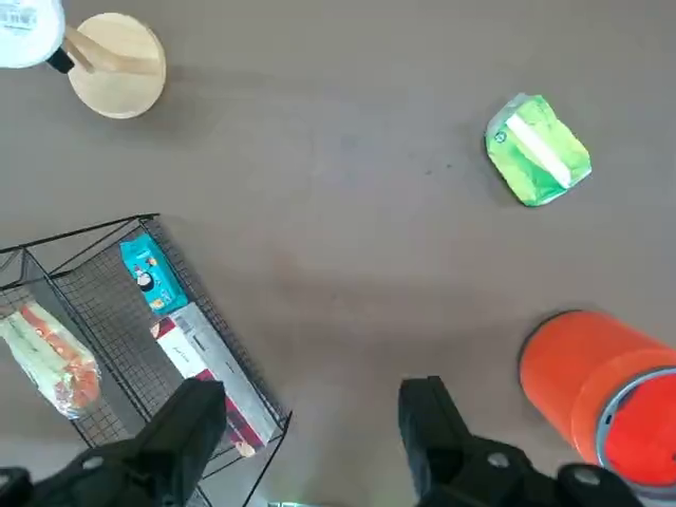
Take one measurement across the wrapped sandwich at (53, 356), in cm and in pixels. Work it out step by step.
Real size: about 15.5 cm
Endpoints: (17, 309), (93, 408)
Size in pixels = sqrt((93 - 17)^2 + (408 - 309)^2) = 125 px
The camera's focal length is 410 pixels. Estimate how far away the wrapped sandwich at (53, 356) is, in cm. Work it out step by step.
Distance = focal length * real size / size in pixels = 410 * 15.5 / 125 = 50.8 cm
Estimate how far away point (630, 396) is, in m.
0.62
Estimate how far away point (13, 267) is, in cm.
66.5
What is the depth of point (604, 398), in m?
0.45
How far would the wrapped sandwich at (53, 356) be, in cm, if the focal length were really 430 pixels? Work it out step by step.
Distance = focal length * real size / size in pixels = 430 * 15.5 / 125 = 53.3 cm
